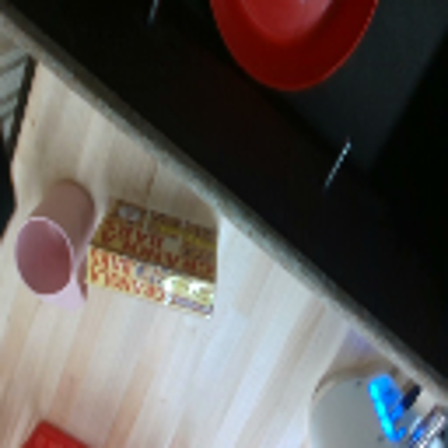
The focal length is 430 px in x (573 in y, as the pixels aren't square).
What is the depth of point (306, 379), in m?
0.619
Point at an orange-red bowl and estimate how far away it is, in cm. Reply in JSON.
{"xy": [295, 33], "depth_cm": 32.8}
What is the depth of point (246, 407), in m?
0.641
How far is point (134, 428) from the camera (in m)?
0.663
